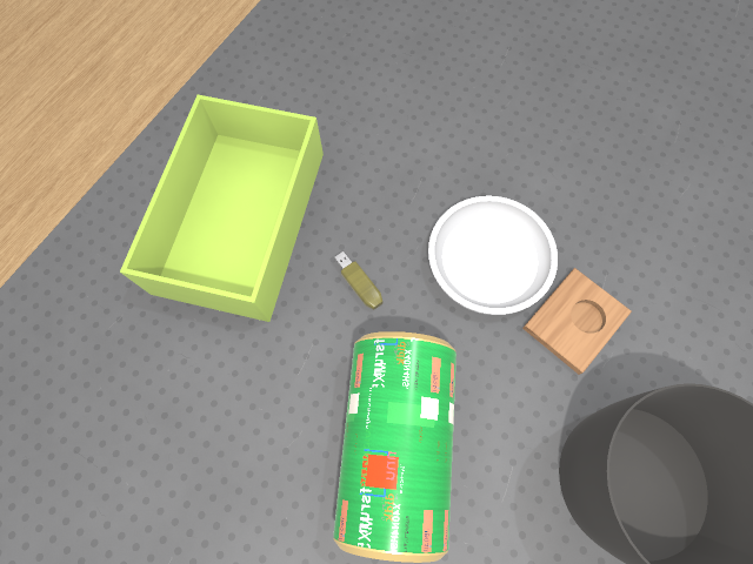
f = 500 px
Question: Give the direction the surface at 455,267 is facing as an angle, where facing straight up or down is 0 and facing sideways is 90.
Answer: approx. 0 deg

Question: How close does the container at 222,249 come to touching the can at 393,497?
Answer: approx. 3 in

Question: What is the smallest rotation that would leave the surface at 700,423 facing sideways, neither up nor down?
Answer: approx. 4 deg

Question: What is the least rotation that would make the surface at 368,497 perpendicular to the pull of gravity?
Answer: approx. 26 deg

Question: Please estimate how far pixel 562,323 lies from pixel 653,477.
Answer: approx. 4 in

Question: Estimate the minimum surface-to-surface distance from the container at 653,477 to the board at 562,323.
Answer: approx. 1 in

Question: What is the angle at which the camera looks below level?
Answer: approx. 70 deg

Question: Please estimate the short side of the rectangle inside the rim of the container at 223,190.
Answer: approx. 3 in

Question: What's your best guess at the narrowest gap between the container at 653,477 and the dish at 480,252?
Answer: approx. 3 in

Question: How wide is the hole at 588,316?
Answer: approx. 1 in

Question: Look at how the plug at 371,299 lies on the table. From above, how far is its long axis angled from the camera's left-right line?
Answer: approx. 53 deg

